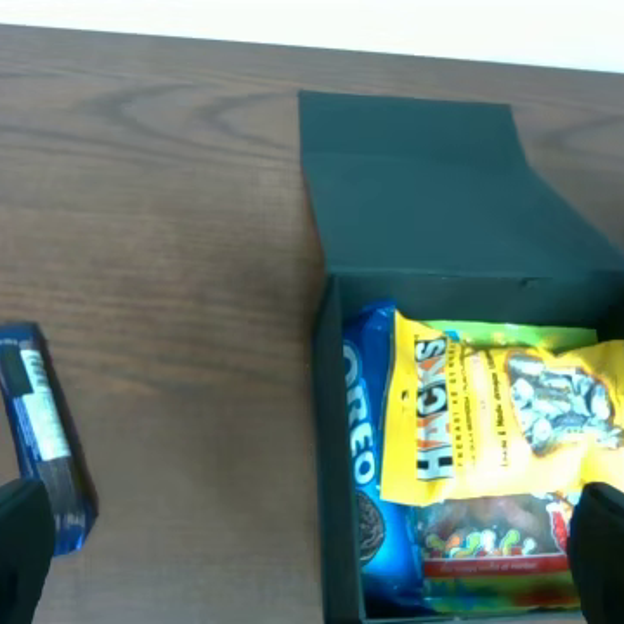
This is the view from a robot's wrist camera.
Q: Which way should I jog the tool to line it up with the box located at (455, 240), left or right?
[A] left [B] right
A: B
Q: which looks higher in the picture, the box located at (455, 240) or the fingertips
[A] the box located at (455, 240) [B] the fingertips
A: A
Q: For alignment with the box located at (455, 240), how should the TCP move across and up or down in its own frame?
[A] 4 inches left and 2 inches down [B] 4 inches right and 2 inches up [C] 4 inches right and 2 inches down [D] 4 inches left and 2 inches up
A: C
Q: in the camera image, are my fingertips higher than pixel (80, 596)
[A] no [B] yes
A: B
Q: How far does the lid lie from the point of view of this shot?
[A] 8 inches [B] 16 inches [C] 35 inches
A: B
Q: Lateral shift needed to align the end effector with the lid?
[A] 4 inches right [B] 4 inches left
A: A
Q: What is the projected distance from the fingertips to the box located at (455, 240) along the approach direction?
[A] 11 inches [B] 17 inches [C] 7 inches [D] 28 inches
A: A
